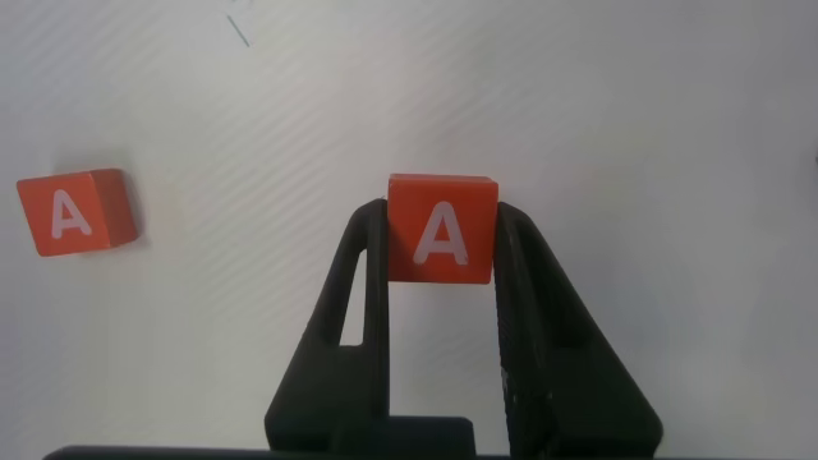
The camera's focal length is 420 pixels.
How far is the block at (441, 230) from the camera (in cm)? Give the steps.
Real span ≈ 3.0 cm
Edge pixels: (440, 281), (443, 175)
Apparent span = √((443 − 440)² + (281 − 175)²) = 106 px
Depth = focal length × real span ÷ apparent span = 420 × 3.0 ÷ 106 = 11.9 cm
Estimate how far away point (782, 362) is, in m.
0.17
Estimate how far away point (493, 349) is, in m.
0.17
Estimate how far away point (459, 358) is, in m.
0.17
